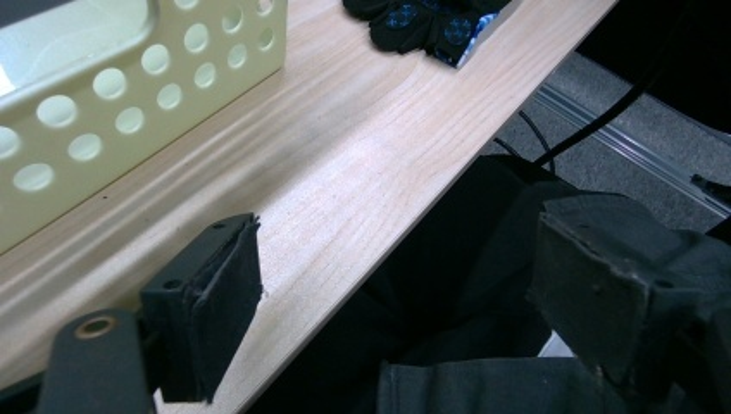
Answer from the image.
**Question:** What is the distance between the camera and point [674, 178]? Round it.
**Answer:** That's 108 cm.

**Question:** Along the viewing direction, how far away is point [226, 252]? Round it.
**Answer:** Around 8 cm.

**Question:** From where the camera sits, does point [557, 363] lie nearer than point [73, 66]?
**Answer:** No

